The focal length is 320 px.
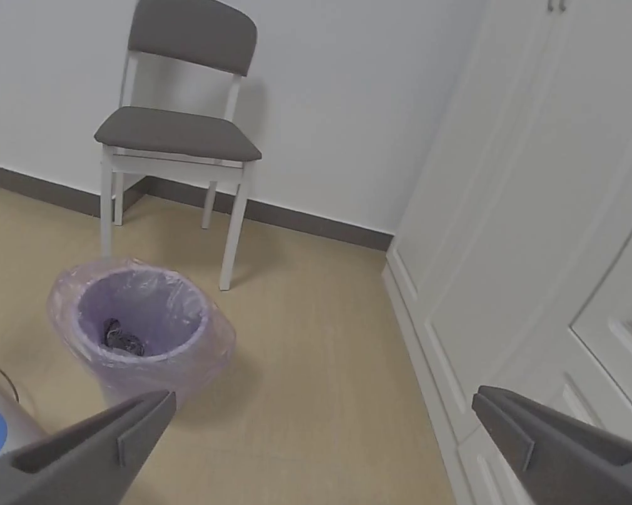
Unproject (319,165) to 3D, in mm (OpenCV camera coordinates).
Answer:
(14, -355, 1297)

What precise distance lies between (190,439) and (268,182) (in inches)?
39.78

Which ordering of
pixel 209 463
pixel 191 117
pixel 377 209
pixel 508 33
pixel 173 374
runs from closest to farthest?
pixel 173 374, pixel 209 463, pixel 508 33, pixel 191 117, pixel 377 209

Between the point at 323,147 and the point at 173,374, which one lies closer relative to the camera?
the point at 173,374

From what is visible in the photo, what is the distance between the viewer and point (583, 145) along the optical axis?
0.452 m

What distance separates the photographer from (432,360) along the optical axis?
800 millimetres

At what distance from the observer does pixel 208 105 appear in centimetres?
115.3

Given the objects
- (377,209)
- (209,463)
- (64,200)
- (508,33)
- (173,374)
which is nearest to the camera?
(173,374)

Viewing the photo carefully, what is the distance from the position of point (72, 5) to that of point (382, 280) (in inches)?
58.30

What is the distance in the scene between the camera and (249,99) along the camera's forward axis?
115.3cm

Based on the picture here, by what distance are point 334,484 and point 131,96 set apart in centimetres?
115.2

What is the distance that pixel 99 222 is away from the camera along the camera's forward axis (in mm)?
1042

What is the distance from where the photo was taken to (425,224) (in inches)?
39.95

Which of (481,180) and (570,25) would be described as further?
(481,180)

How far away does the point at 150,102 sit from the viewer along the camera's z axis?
1.128m

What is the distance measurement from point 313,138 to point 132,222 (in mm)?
767

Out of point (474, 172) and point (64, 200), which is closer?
point (474, 172)

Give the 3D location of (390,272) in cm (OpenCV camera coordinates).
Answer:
(28.7, 7.7, 122.9)

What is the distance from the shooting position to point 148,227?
44.11 inches

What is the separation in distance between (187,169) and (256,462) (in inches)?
25.37

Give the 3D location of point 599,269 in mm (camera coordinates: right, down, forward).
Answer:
(431, 32, 397)

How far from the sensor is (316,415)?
695 mm

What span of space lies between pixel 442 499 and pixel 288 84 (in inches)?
52.97
